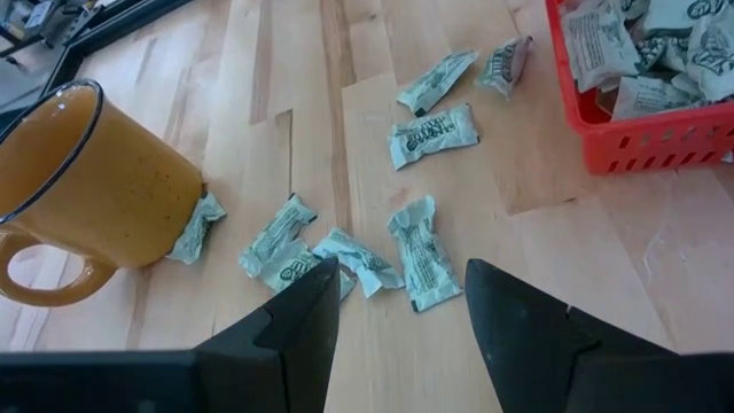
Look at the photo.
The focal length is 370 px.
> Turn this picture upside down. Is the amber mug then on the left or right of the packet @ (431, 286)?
right
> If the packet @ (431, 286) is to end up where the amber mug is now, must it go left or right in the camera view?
left
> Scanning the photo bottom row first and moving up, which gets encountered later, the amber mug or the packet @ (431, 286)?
the amber mug
